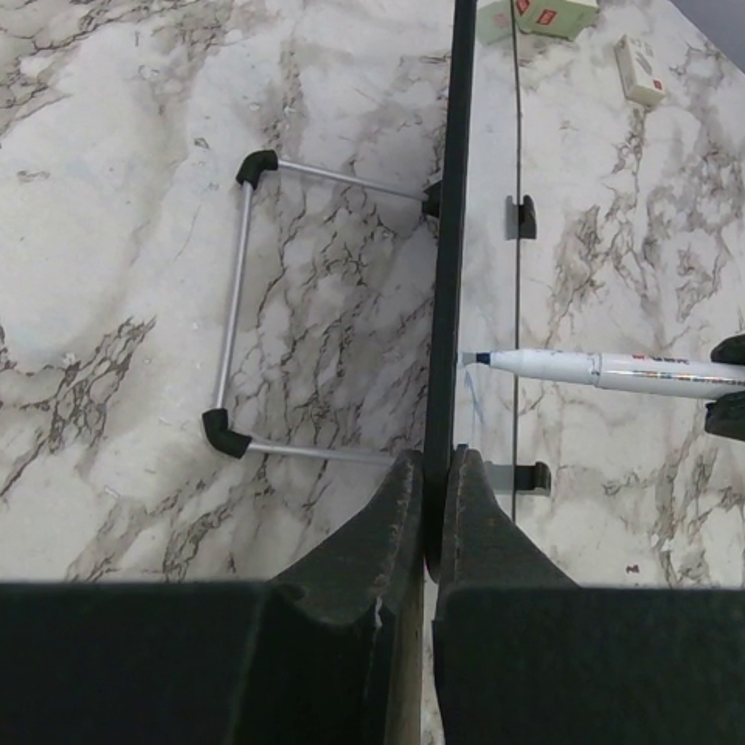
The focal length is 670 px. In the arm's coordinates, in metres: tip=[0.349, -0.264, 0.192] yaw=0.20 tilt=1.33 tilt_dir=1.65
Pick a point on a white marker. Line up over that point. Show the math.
White marker: at (638, 373)
Going straight down, the gripper lands at: (273, 576)
Offset right in the picture ≈ 0.053 m
Offset up in the picture ≈ 0.030 m
Picture right, in the arm's axes = (cos(yaw), sin(yaw)) = (cos(0.20), sin(0.20)) = (0.980, 0.199)
Picture up, in the arm's axes = (-sin(yaw), cos(yaw)) = (-0.199, 0.980)
Move = offset right × picture right + offset up × picture up = 0.053 × (0.980, 0.199) + 0.030 × (-0.199, 0.980) = (0.046, 0.040) m
Goal = tip + move = (0.349, -0.264) + (0.046, 0.040) = (0.395, -0.224) m
Distance to move = √(0.046² + 0.040²) = 0.061 m
Already lined up (within 0.02 m)? 0.061 ≥ 0.02, so no
